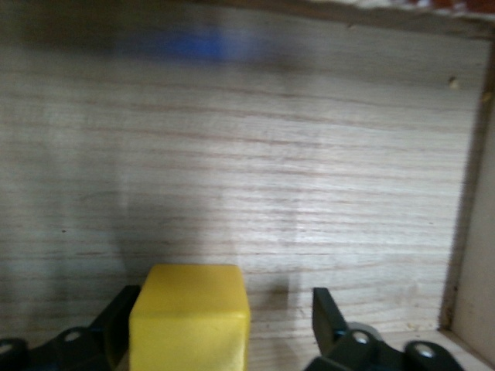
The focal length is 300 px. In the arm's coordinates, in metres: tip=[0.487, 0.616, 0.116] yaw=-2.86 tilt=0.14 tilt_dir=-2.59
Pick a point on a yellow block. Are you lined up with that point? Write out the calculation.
Yellow block: pixel (189, 321)
Where the gripper would land: (229, 295)
Gap right in the picture ~ -0.019 m
Gap up in the picture ~ 0.011 m (measured parallel to the ground, though from here the point appears below the landing spot)
Picture right, in the arm's axes = (cos(yaw), sin(yaw)) = (cos(-2.86), sin(-2.86)) = (-0.961, -0.278)
Picture up, in the arm's axes = (-sin(yaw), cos(yaw)) = (0.278, -0.961)
Move = gap right * picture right + gap up * picture up = -0.019 * (-0.961, -0.278) + 0.011 * (0.278, -0.961) = (0.021, -0.005) m
Target = tip + move = (0.487, 0.616) + (0.021, -0.005) = (0.508, 0.611) m
Length of the move = sqrt(0.021**2 + (-0.005)**2) = 0.022 m
Lined up (within 0.02 m)? 0.022 >= 0.02, so no
